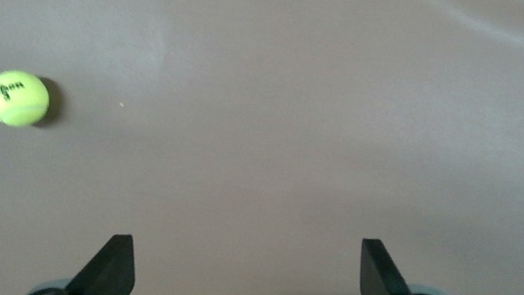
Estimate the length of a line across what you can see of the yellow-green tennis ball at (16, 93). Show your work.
Physical size ≈ 6.8 cm
Opposite edges: (16, 71), (16, 126)
Size in the image = 126 - 71 = 55 px
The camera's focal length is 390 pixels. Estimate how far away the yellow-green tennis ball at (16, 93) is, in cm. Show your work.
Distance = focal length · physical size / size in the image = 390 · 6.8 / 55 = 48.2 cm
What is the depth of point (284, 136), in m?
0.52
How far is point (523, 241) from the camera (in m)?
0.53
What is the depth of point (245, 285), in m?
0.53
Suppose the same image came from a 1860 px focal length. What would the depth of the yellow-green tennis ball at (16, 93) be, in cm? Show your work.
Distance = focal length · physical size / size in the image = 1860 · 6.8 / 55 = 230.0 cm
